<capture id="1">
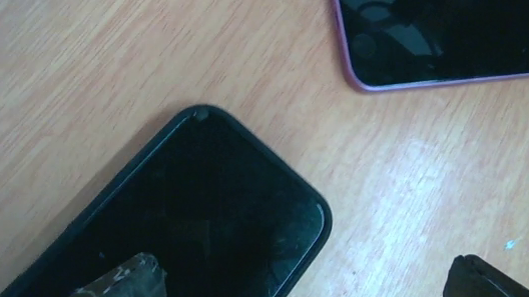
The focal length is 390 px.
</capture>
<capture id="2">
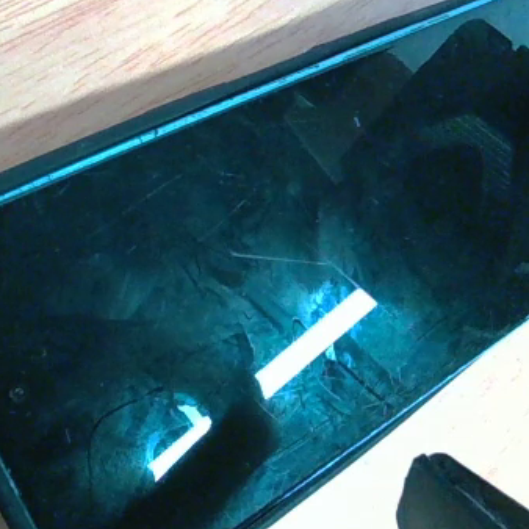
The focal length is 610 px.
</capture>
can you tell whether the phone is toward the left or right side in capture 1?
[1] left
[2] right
2
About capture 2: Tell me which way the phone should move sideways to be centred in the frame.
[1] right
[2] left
1
